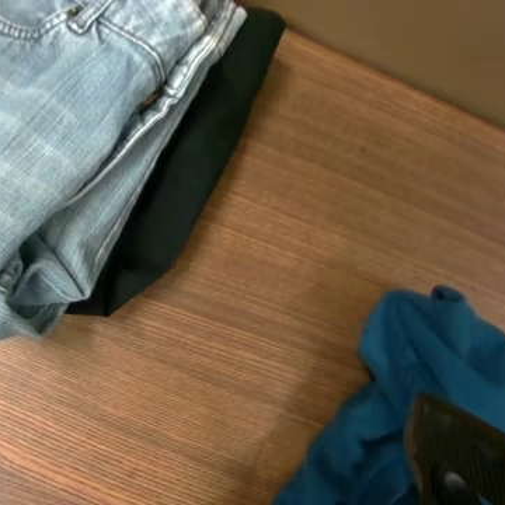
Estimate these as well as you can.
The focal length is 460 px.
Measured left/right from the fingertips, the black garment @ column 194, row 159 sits 3 millimeters to the right.
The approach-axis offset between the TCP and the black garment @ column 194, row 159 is 221 millimeters.
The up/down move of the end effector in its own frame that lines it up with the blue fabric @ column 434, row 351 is 119 millimeters down.
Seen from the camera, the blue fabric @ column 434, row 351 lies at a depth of 302 millimeters.
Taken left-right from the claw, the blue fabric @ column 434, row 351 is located 163 millimeters to the right.
